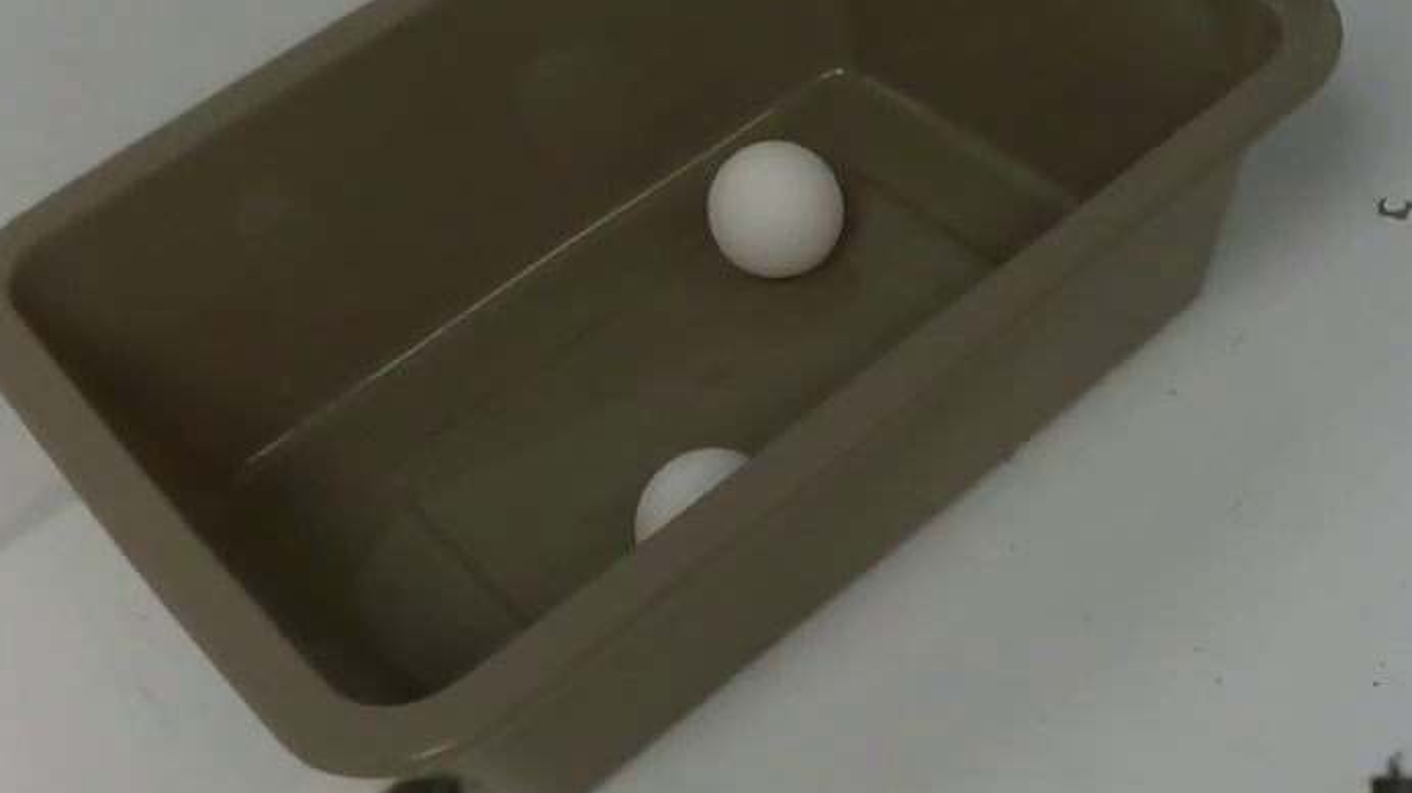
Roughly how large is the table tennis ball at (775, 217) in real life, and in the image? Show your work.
Physical size: about 4.0 cm
Edges: (775, 142), (775, 276)
Size in the image = 276 - 142 = 134 px
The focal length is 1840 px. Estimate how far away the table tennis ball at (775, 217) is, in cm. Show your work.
Distance = focal length * physical size / size in the image = 1840 * 4.0 / 134 = 54.9 cm
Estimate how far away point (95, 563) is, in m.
0.548
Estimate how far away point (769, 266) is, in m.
0.551
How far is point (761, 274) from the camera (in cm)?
55.6
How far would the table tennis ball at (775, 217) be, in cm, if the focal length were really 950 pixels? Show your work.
Distance = focal length * physical size / size in the image = 950 * 4.0 / 134 = 28.4 cm
